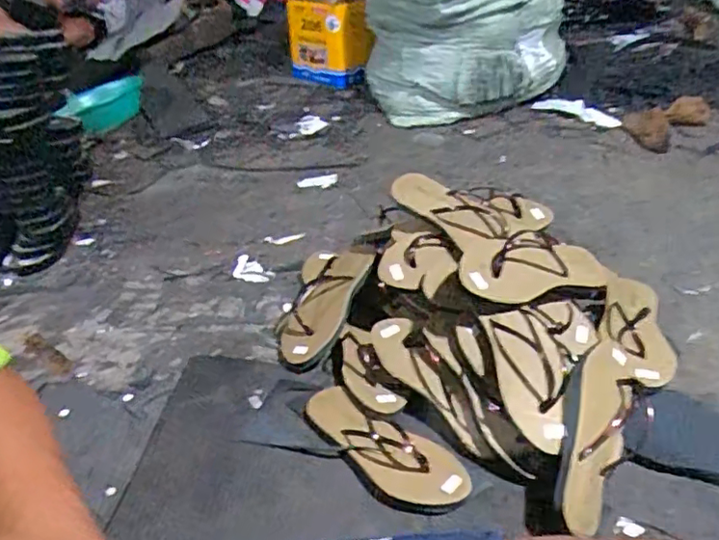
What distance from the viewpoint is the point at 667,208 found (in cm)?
115.8

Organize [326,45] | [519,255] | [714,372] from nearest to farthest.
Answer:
[519,255]
[714,372]
[326,45]

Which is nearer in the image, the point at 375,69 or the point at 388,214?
the point at 388,214

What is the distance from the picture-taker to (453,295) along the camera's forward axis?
0.785 meters

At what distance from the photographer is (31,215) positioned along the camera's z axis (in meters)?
1.099

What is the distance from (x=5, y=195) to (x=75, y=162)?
155 mm

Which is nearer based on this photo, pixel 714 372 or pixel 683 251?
pixel 714 372

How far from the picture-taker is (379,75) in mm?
1604

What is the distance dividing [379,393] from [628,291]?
1.271 feet

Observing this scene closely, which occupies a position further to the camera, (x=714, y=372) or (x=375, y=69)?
(x=375, y=69)

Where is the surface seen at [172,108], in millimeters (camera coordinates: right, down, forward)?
(-560, -482, 1747)

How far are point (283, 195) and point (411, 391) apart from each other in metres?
0.699

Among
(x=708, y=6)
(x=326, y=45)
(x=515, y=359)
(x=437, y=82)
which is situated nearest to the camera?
(x=515, y=359)

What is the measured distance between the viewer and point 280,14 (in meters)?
2.052

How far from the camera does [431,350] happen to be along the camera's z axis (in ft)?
2.550

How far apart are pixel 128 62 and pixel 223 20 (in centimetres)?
38.4

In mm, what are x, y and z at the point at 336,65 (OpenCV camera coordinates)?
(-66, -593, 1694)

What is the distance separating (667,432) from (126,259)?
38.21 inches

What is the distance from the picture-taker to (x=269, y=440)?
0.753 metres

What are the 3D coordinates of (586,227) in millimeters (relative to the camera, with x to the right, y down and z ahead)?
(454, -86, 1172)

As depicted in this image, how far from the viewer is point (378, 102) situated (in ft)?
5.313

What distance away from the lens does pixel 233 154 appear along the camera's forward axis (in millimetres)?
1461

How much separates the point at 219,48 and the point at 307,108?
51.6 centimetres
